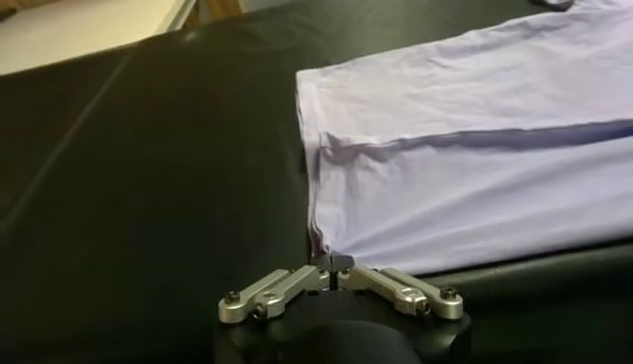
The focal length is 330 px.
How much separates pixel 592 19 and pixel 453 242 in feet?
0.97

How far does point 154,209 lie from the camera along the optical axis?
29.1 centimetres

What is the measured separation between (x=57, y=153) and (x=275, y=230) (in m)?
0.31

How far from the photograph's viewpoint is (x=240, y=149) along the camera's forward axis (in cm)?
31.9

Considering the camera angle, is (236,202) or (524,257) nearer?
(524,257)

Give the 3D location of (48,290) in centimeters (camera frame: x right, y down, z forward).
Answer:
(-21.5, 8.6, 25.9)

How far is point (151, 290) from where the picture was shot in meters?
0.24

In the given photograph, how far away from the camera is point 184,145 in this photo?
34.2cm

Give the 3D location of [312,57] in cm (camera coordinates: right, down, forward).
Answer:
(-0.6, -15.4, 39.9)

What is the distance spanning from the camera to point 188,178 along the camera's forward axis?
1.010ft

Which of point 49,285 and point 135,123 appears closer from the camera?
point 49,285

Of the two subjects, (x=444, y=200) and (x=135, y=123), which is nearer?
(x=444, y=200)

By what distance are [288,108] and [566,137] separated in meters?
0.26

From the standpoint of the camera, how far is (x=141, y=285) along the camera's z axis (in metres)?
0.24

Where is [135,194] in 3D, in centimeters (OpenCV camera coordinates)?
(-17.4, 1.1, 30.9)

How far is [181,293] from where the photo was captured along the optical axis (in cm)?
23.4

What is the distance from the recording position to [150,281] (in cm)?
24.5

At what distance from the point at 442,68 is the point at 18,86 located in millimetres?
648

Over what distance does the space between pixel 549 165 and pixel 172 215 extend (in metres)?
0.32

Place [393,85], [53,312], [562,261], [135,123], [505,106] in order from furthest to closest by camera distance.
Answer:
[135,123], [393,85], [505,106], [53,312], [562,261]

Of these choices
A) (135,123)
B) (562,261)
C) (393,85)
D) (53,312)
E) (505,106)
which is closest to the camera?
(562,261)

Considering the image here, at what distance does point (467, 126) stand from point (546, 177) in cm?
7.2

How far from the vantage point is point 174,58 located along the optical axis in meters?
0.48
